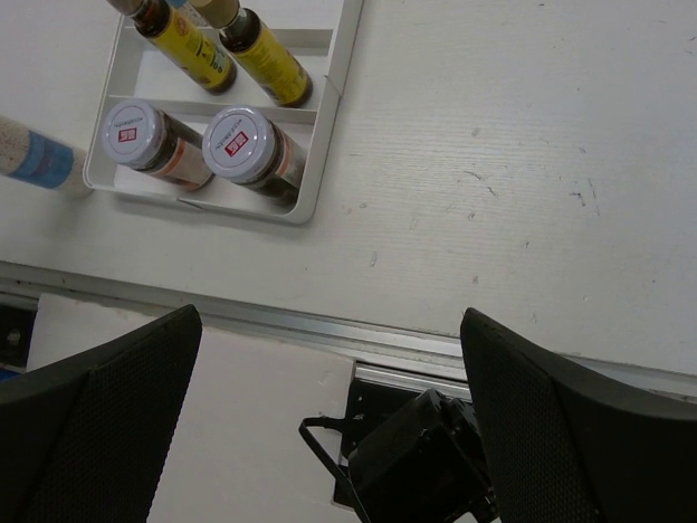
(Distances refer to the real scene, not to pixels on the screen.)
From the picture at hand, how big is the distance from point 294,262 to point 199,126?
19.1cm

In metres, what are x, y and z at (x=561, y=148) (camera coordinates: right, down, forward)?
(0.177, -0.094, 0.363)

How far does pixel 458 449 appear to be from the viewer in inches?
8.84

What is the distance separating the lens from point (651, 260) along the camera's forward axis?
1.087 feet

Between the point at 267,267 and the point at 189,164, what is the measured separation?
0.413ft

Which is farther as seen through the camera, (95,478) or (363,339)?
(363,339)

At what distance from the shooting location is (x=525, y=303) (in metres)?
0.357

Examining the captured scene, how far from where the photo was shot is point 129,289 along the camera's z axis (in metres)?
0.495

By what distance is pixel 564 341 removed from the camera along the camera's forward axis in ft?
1.127

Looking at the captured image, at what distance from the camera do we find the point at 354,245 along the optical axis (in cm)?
41.2

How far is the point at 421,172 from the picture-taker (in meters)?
0.399

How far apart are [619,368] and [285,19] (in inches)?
17.81

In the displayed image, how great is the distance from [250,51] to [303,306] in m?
0.226

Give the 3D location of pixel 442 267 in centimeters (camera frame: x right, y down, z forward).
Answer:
(8.2, 0.6, 38.3)

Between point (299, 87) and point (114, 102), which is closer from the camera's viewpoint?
point (299, 87)

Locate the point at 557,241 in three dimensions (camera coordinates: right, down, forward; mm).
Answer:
(170, -16, 355)

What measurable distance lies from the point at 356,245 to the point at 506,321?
14.8cm

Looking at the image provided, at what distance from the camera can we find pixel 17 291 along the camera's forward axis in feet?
1.823

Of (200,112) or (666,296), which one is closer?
(666,296)

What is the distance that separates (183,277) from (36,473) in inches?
16.53

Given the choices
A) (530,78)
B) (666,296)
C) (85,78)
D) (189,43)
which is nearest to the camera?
(666,296)

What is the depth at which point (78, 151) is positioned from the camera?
50.8 cm

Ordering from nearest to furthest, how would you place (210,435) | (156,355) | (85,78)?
(156,355), (210,435), (85,78)
